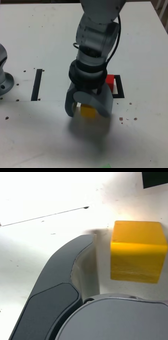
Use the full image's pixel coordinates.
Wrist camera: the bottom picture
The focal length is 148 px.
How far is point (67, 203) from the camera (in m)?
0.14
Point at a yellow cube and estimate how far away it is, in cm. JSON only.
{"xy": [137, 251], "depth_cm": 11.0}
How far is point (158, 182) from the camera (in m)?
0.12
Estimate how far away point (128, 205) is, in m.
0.13
